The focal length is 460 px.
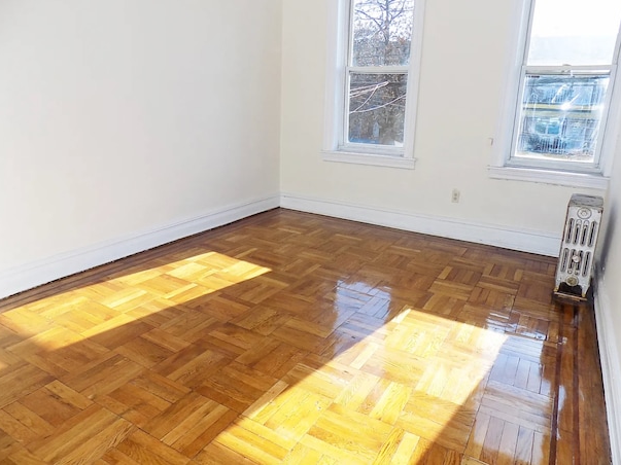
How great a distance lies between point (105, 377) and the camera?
1.82 m

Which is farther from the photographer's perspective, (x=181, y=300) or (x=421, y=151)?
(x=421, y=151)

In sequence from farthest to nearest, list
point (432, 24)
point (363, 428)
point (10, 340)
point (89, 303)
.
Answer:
1. point (432, 24)
2. point (89, 303)
3. point (10, 340)
4. point (363, 428)

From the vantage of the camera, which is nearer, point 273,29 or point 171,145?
point 171,145

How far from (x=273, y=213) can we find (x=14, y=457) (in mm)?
3091

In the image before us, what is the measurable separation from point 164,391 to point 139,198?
1.74 meters

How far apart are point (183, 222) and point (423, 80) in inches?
85.9

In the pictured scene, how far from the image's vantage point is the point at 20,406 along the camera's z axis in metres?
1.64

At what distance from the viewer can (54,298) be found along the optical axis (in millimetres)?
2474

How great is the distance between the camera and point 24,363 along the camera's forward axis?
1.89 meters

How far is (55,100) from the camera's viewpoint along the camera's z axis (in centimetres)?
252

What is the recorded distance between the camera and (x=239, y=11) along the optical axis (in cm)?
365

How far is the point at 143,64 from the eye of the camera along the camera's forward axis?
2.99 meters

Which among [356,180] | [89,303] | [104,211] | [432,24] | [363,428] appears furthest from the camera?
[356,180]

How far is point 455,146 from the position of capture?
357cm

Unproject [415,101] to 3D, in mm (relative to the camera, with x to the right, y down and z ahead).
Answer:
(844, -1054, 3648)

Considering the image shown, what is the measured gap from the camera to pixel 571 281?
8.57 feet

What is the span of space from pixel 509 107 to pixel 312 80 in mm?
1705

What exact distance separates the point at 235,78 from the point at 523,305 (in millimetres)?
2739

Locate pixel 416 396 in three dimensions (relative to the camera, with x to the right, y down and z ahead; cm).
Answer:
(41, 64, 176)

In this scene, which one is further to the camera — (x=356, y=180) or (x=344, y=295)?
(x=356, y=180)

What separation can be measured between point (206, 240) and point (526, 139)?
254 centimetres

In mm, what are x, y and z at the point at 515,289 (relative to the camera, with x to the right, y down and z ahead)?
(1252, 349, 2767)
